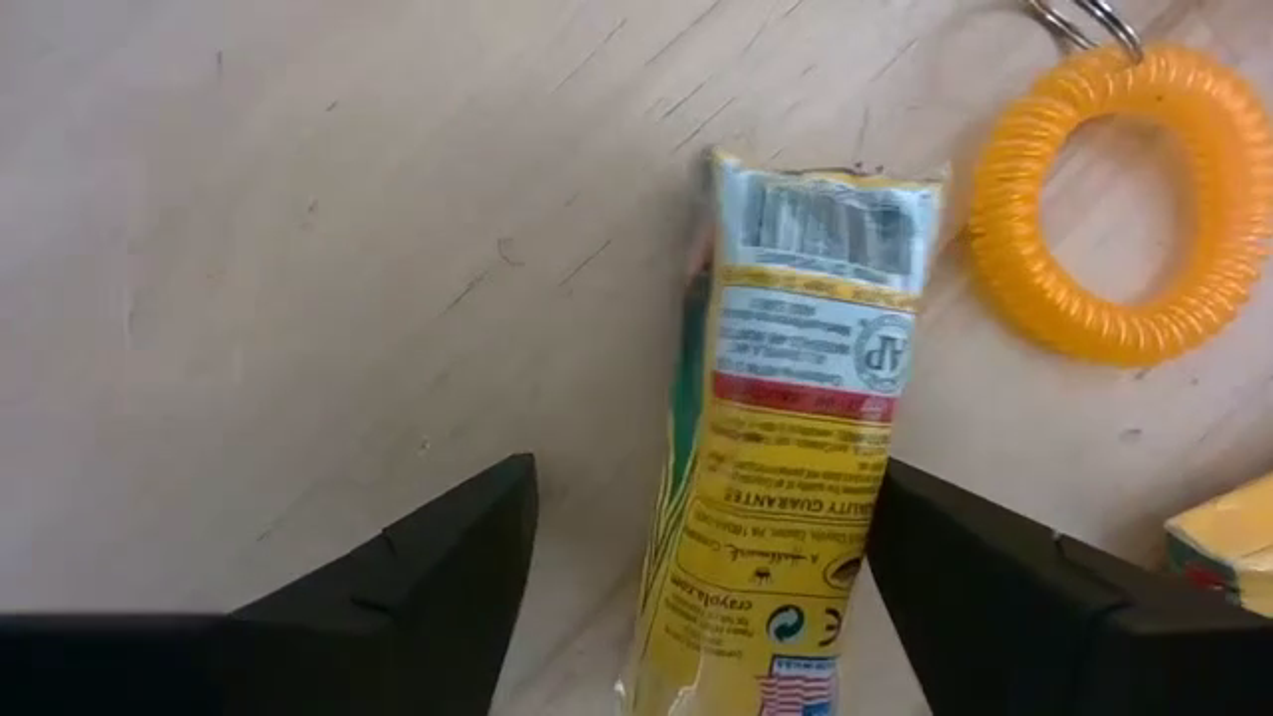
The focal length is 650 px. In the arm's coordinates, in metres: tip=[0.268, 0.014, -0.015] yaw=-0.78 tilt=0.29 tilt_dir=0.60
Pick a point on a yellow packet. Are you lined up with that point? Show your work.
Yellow packet: at (784, 458)
Where the gripper would land: (701, 476)
Gap right in the image: about 0.008 m
Gap up in the image: about 0.008 m
Image right, in the arm's axes = (cos(yaw), sin(yaw)) = (cos(-0.78), sin(-0.78)) = (0.711, -0.703)
Image up, in the arm's axes = (-sin(yaw), cos(yaw)) = (0.703, 0.711)
Move = gap right * image right + gap up * image up = 0.008 * (0.711, -0.703) + 0.008 * (0.703, 0.711) = (0.011, 0.000) m
Target = tip + move = (0.268, 0.014) + (0.011, 0.000) = (0.279, 0.014) m
Distance to move = sqrt(0.011^2 + 0.000^2) = 0.011 m
Lined up (within 0.02 m)? 0.011 < 0.02, so yes
